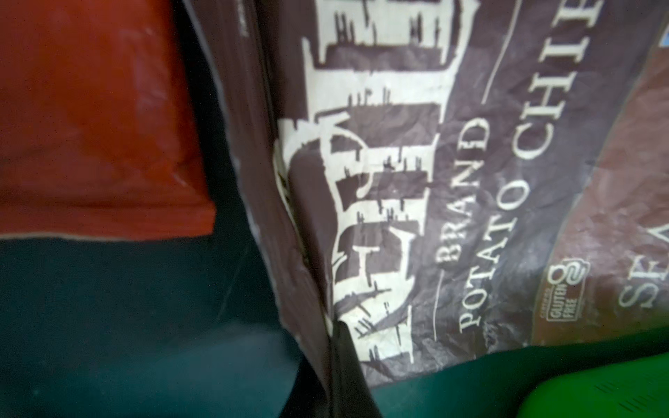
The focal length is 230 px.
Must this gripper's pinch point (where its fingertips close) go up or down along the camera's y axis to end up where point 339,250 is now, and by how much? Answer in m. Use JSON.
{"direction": "up", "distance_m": 0.035}

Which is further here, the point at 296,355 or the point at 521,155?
the point at 296,355

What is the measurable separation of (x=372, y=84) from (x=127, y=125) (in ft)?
0.194

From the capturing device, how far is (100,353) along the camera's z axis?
78 millimetres

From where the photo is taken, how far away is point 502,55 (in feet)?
0.218

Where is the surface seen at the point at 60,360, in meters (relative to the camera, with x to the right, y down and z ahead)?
(-0.087, 0.048, 0.075)

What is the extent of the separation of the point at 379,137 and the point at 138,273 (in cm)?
8.5

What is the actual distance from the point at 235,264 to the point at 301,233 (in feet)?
0.086

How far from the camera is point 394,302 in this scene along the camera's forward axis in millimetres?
94

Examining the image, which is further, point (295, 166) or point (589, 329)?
point (589, 329)

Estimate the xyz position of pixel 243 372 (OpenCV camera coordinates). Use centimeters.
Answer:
(-3.6, 6.5, 9.5)

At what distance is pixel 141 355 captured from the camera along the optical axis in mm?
82

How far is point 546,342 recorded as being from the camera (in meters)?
0.118

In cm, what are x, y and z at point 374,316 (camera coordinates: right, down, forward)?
(1.8, 4.3, 9.5)

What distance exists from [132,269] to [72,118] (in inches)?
1.80

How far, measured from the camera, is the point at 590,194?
0.296 feet

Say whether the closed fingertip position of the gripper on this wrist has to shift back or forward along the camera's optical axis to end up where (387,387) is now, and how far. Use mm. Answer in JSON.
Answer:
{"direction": "forward", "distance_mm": 25}

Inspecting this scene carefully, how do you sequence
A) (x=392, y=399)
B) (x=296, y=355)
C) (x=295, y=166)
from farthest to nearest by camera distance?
1. (x=392, y=399)
2. (x=296, y=355)
3. (x=295, y=166)

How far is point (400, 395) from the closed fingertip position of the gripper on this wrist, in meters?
0.067

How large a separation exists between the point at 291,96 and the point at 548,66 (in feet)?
0.251

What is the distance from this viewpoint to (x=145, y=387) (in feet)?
0.281

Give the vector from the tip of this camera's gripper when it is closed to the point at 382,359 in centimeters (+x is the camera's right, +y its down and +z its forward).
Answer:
(2.2, 1.4, 0.8)

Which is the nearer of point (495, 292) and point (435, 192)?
point (435, 192)

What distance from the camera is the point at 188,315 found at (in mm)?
83

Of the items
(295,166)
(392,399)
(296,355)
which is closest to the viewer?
(295,166)

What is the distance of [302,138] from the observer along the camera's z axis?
0.067m
